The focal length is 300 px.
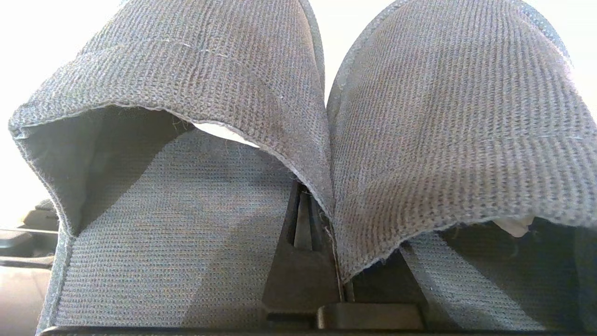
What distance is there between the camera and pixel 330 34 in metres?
0.46

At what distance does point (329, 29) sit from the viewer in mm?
457
